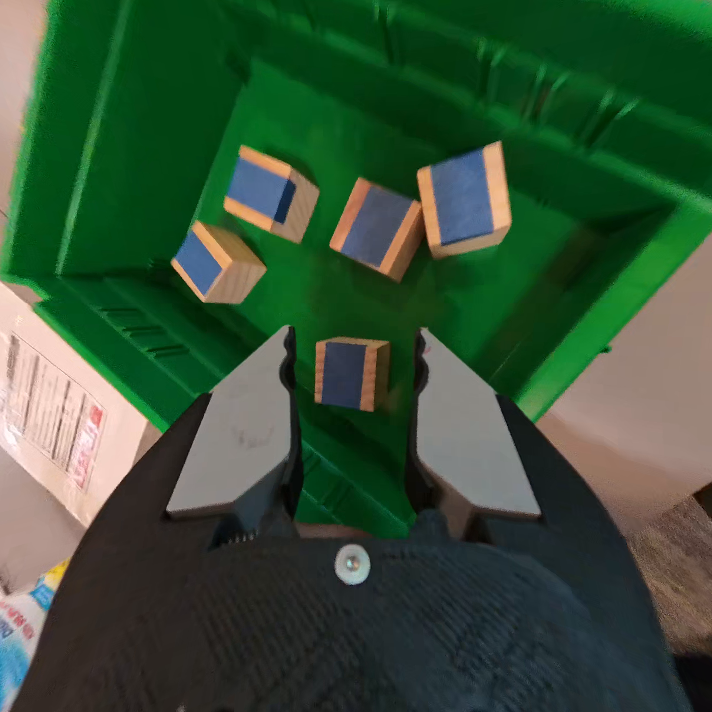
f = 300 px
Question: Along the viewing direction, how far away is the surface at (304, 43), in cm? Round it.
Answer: approximately 16 cm

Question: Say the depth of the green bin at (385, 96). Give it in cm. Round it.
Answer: approximately 16 cm

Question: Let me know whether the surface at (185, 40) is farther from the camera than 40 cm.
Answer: no

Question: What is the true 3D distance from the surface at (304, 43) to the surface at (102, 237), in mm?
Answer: approximately 176 mm

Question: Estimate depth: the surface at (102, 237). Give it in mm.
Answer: approximately 205 mm

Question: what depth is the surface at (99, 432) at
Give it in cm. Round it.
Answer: approximately 33 cm

